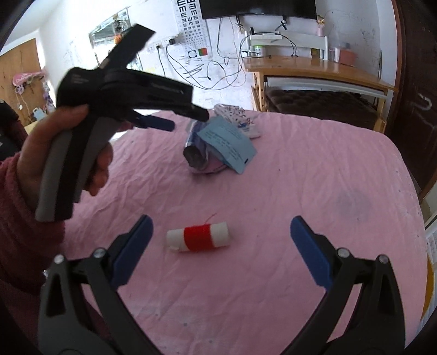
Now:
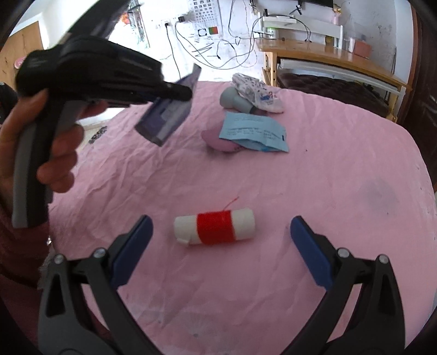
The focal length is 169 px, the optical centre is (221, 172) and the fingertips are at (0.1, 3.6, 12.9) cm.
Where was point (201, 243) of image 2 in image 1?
[188, 250]
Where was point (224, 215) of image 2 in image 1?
[204, 228]
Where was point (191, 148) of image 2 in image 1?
[180, 174]
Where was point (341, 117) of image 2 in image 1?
[316, 134]
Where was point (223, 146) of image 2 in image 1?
[206, 170]
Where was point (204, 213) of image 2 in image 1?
[190, 227]
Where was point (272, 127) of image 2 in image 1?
[248, 152]
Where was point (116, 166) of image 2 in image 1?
[117, 190]
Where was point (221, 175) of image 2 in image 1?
[204, 196]
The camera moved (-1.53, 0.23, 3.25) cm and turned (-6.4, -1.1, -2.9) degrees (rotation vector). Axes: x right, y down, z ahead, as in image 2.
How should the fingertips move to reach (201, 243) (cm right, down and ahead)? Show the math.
Match in image 1: (188, 250)
Lens distortion: too large to triangulate
Depth ≈ 11.4 cm
Right of the camera ≈ -1.5 cm
Down from the camera ≈ 5.2 cm
Offset = (right, down, depth) − fingertips = (-1.5, 5.2, 11.4) − (0.1, 3.6, 12.9) = (-1.6, 1.6, -1.5) cm
Between the fingers? maybe
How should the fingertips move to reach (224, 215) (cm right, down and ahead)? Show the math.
Match in image 1: (204, 228)
Lens distortion: small
With the camera's turn undone = (204, 228) rotated by (6.4, 1.1, 2.9) degrees = (205, 207)
Shift in x = 205 − 224 = -19 px
Pixels from centre = 205 − 221 = -16 px
Depth = (focal length × move right − pixels from centre × move ahead) / shift = (169 × (-1.53) − (-16) × 3.25) / (-19) = (-258.57 − (-52)) / (-19) = -206.57 / (-19) = 10.9 cm
Right of the camera = (x − centre x) × depth / focal length = (224 − 221) × 10.9 / 169 = 0.2 cm
Down from the camera = (y − centre y) × depth / focal length = (215 − 172) × 10.9 / 169 = 2.8 cm
Offset = (right, down, depth) − fingertips = (0.2, 2.8, 10.9) − (0.1, 3.6, 12.9) = (0.1, -0.8, -2.0) cm
Between the fingers? maybe
